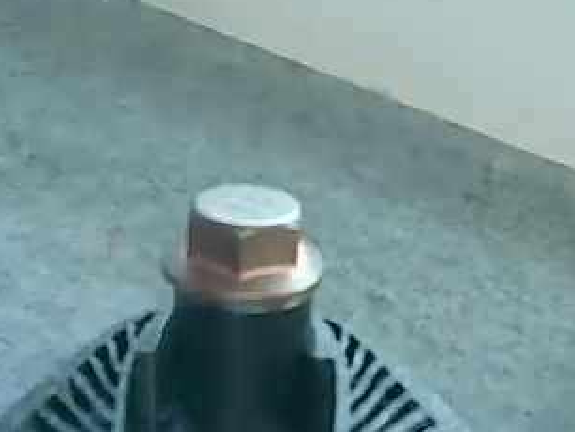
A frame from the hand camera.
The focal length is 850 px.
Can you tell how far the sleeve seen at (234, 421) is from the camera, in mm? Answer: 115 millimeters.
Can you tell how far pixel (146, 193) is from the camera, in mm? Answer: 413 millimeters.
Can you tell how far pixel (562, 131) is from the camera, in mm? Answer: 488 millimeters.
